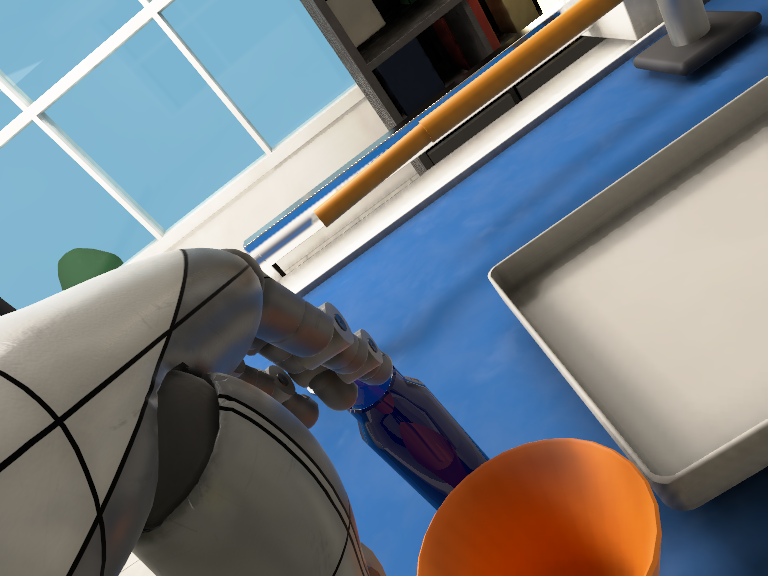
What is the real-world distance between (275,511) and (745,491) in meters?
0.269

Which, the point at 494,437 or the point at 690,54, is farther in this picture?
the point at 690,54

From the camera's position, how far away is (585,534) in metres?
0.246

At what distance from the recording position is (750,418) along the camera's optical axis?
0.852ft

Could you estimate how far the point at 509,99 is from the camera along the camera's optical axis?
221.4 centimetres

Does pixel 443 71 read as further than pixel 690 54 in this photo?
Yes

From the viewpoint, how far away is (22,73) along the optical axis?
297.9 cm

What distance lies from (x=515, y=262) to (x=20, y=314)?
14.95 inches

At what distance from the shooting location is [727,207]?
1.191ft

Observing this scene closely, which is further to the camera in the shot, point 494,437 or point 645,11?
point 645,11

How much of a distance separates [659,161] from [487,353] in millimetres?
194

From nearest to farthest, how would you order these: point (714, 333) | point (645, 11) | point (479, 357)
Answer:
point (714, 333) → point (479, 357) → point (645, 11)

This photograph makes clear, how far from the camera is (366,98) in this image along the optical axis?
304.1 cm

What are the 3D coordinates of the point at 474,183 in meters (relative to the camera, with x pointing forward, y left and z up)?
(0.666, -0.111, 0.128)

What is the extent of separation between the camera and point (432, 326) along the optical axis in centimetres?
50.7

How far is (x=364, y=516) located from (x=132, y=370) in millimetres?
351

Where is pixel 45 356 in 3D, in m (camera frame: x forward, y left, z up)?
(0.068, 0.042, -0.009)

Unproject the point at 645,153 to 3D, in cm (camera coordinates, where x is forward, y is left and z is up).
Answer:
(50.4, -24.2, 12.5)

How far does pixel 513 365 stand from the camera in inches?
16.17

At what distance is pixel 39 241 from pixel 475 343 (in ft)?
12.179

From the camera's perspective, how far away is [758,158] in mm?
378

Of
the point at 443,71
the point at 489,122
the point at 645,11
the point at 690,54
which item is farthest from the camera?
the point at 443,71
